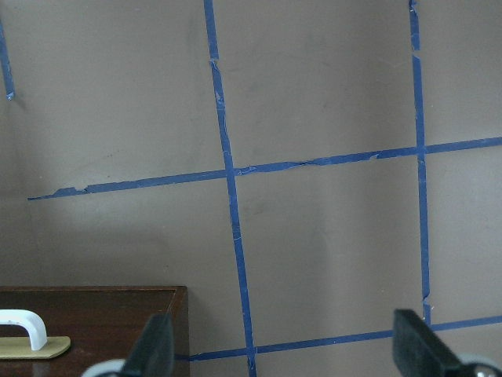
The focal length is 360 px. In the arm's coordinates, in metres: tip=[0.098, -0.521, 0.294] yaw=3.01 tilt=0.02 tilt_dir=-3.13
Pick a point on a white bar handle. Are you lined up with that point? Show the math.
White bar handle: pixel (20, 317)
Where the gripper would land: (259, 213)
Error right in the image ≈ -0.205 m
Error up in the image ≈ -0.058 m
Image right, in the arm's axes = (cos(yaw), sin(yaw)) = (cos(3.01), sin(3.01)) = (-0.991, 0.131)
Image up, in the arm's axes = (-sin(yaw), cos(yaw)) = (-0.131, -0.991)
Move = error right × image right + error up × image up = -0.205 × (-0.991, 0.131) + (-0.058) × (-0.131, -0.991) = (0.211, 0.031) m
Target = tip + move = (0.098, -0.521) + (0.211, 0.031) = (0.309, -0.490) m
Distance to move = √(0.211² + 0.031²) = 0.213 m
Lined up (within 0.02 m)? 0.213 ≥ 0.02, so no
